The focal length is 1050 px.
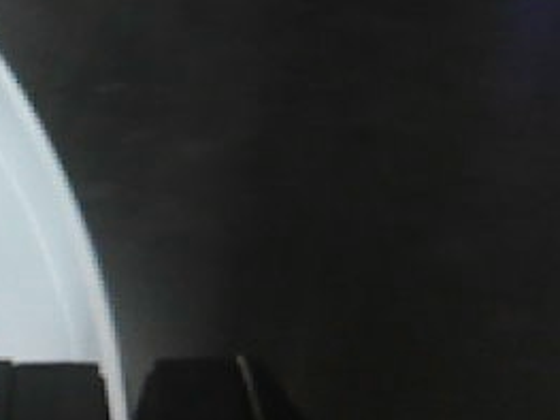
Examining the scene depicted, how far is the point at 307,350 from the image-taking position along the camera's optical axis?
0.26 m

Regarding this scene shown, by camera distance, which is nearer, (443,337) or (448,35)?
(443,337)

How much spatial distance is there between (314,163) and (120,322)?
0.07 meters

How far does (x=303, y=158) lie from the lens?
28.1 cm

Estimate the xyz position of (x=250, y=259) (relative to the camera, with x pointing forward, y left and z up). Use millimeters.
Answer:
(270, 7, -12)

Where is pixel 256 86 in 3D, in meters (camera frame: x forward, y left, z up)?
(0.286, 0.006, 0.033)

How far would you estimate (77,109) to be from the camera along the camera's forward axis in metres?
0.28

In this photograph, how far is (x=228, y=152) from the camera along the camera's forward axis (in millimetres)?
279

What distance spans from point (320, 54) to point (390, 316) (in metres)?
0.07

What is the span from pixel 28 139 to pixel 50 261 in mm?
23

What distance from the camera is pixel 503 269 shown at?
0.899 feet

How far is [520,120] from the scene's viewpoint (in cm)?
28.8

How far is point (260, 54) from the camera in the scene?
28.9 centimetres

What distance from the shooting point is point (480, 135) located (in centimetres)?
28.6

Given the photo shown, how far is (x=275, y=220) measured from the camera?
27.4cm

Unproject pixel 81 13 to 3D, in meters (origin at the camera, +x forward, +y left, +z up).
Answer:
(0.292, 0.055, 0.055)

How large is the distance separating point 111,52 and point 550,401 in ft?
0.46

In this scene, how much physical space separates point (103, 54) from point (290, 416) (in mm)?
199

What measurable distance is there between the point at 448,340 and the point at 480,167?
0.153 feet

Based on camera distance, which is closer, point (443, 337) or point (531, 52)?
point (443, 337)
